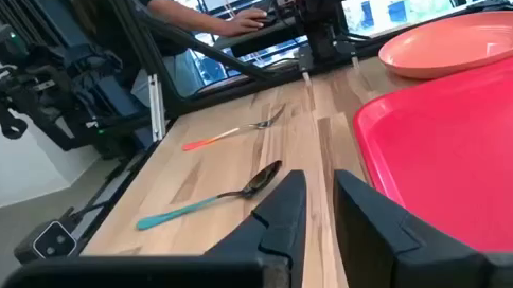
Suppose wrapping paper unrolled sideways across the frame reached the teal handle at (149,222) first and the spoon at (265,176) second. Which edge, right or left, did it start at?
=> Left
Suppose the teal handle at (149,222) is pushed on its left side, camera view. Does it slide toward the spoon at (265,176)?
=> Yes
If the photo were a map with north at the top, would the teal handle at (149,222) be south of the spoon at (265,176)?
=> Yes
